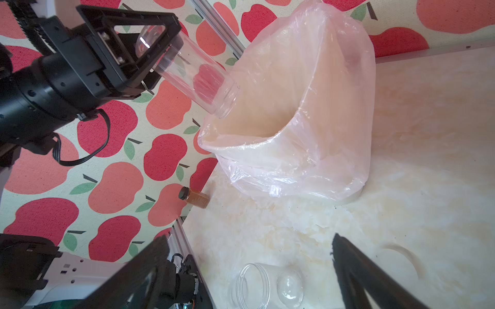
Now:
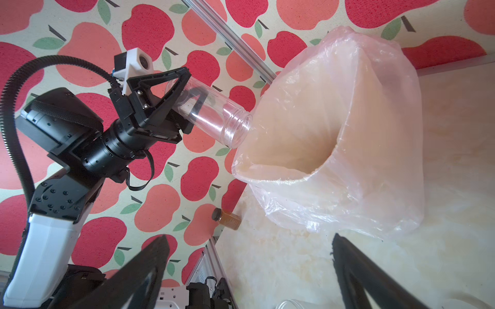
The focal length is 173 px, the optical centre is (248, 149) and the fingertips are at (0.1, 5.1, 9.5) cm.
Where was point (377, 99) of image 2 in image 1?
[338, 69]
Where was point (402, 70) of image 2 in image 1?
[362, 46]
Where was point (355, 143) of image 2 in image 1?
[317, 107]
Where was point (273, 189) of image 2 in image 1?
[239, 157]
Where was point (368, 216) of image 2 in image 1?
[323, 175]
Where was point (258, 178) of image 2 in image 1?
[224, 145]
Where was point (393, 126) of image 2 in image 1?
[350, 97]
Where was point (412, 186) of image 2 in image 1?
[361, 150]
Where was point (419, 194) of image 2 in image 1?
[367, 160]
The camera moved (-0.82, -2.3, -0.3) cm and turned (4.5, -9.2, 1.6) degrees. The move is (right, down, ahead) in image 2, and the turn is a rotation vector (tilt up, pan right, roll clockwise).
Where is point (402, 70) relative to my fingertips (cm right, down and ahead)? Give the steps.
Same point in image 1: (362, 46)
Lens distortion: small
Without the rotation = (362, 46) rotated by (-4.5, 9.2, -1.6) degrees = (397, 48)
Parallax in y = 48 - 70 = -22 px
Pixels from centre = 48 - 149 = -101 px
Depth = (focal length * move down - pixels from centre * move ahead) / parallax = (173 * (-2.3) - (-101) * (-0.3)) / (-22) = (-397.9 - 30.3) / (-22) = -428.2 / (-22) = 19.5 cm
Right of the camera ≈ 17.3 cm
Down from the camera ≈ -8.2 cm
From the fingertips = (right, down, depth) - fingertips = (17.3, -8.2, 19.5) - (0.1, 5.1, 9.5) = (17.2, -13.3, 10.0) cm
Is that point where the fingertips would close? no
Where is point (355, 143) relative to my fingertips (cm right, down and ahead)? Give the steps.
Same point in image 1: (317, 107)
Lens distortion: small, but non-square pixels can throw off triangulation
Estimated depth ≈ 16.5 cm
Right of the camera = (x - centre x) * depth / focal length = (355 - 248) * 16.5 / 173 = 10.2 cm
Down from the camera = (y - centre y) * depth / focal length = (143 - 149) * 16.5 / 173 = -0.6 cm
From the fingertips = (right, down, depth) - fingertips = (10.2, -0.6, 16.5) - (0.1, 5.1, 9.5) = (10.1, -5.7, 7.0) cm
Is that point where the fingertips would close? no
